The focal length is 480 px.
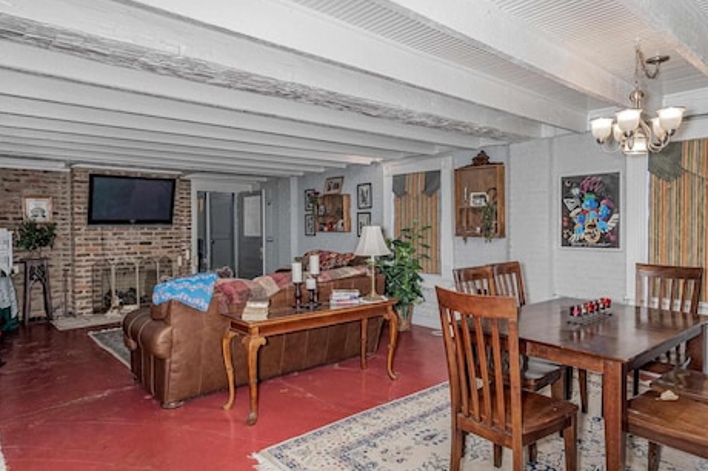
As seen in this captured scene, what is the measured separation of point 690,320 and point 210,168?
20.8ft

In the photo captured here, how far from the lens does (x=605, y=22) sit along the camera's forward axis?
2548mm

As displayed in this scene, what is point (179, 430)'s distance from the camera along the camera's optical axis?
3209 mm

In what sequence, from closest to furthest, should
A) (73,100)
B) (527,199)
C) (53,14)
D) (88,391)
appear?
1. (53,14)
2. (73,100)
3. (88,391)
4. (527,199)

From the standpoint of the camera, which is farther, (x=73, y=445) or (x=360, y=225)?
(x=360, y=225)

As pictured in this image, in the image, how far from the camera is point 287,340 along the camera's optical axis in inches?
163

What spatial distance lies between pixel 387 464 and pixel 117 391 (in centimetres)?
242

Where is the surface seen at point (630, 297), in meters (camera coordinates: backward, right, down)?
(-4.38, 2.54, 0.57)

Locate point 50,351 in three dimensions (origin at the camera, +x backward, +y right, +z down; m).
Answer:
(-5.27, -3.24, 1.24)

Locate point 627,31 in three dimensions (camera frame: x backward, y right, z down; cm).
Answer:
(-267, 153, -114)

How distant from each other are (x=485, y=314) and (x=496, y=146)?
12.7ft

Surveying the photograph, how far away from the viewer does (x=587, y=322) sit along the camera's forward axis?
8.96 feet

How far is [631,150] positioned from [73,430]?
402 centimetres

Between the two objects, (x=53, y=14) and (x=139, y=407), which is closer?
(x=53, y=14)

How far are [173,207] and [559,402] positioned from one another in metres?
7.18

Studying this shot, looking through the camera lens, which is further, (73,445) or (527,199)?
(527,199)

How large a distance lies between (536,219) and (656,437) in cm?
320

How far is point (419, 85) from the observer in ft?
9.89

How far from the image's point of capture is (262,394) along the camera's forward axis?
383 cm

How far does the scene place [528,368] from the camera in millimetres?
2880

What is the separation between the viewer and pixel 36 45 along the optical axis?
7.76 feet

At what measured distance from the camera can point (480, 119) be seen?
4.26 m

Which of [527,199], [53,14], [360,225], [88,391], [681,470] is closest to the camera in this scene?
[53,14]
